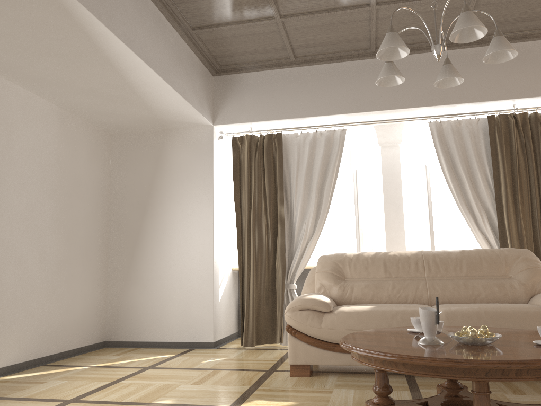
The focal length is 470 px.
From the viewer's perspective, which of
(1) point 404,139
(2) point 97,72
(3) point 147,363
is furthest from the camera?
(1) point 404,139

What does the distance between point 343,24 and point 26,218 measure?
3.19 meters

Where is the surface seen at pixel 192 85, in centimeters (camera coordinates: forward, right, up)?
(447, -74, 112)

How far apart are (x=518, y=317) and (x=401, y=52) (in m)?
1.90

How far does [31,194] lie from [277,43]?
2596 mm

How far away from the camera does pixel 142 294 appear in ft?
16.1

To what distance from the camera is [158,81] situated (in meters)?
3.86

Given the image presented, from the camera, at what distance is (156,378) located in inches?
133

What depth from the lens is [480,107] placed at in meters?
4.62

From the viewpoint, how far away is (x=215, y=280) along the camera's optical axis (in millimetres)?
4833

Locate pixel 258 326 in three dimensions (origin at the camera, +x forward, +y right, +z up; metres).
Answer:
(4.75, -0.12, -1.25)

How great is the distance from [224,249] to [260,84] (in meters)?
1.82

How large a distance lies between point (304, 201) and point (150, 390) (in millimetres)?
2503

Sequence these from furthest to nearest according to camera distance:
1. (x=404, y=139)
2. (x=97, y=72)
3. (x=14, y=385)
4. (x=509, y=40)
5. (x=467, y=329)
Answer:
(x=404, y=139), (x=509, y=40), (x=97, y=72), (x=14, y=385), (x=467, y=329)

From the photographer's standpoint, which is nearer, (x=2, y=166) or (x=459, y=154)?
(x=2, y=166)

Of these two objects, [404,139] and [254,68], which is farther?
[404,139]

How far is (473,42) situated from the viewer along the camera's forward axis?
4491 mm

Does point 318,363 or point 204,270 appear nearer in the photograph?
point 318,363

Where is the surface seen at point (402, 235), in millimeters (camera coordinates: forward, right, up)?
(4965, 1394, -339)

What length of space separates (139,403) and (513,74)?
4238 mm

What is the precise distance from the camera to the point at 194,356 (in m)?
4.22

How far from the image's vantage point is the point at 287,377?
3.32m

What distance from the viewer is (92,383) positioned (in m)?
3.24
